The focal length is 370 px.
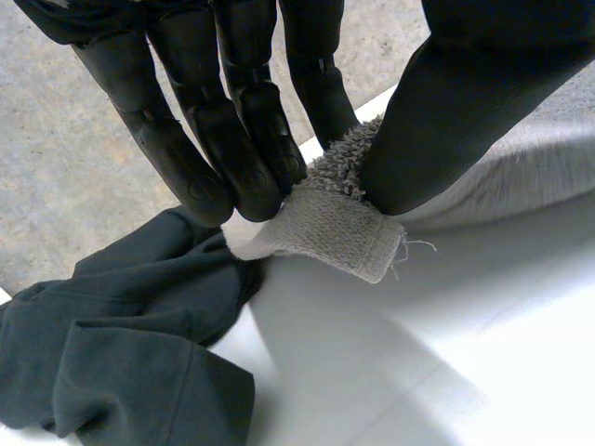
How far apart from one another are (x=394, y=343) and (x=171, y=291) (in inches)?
6.01

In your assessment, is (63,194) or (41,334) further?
(63,194)

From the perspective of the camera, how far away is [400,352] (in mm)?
171

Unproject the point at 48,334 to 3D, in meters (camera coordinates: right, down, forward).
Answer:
(-0.157, 0.068, 0.228)

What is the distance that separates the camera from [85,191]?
0.57m

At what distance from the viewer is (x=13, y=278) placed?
56.0 centimetres

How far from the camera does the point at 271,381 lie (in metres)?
0.19

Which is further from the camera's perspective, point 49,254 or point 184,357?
point 49,254

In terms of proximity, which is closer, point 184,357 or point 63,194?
point 184,357

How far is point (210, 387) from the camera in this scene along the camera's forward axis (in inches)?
6.49

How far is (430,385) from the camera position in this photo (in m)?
0.15

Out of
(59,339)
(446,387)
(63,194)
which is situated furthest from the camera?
(63,194)

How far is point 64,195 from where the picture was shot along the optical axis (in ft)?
1.84

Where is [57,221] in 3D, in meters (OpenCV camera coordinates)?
(-0.376, -0.007, 0.565)

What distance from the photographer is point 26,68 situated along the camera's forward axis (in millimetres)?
507

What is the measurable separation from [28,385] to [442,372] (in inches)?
9.82

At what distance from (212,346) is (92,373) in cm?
8.9

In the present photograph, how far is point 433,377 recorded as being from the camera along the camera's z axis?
0.15 m

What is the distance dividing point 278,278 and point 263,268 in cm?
2.2

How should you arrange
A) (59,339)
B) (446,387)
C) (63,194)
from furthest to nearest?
(63,194)
(59,339)
(446,387)

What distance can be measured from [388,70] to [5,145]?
65.7cm

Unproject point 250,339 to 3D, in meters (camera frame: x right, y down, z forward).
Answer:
(-0.029, 0.070, 0.225)

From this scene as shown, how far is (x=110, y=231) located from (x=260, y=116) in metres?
0.55
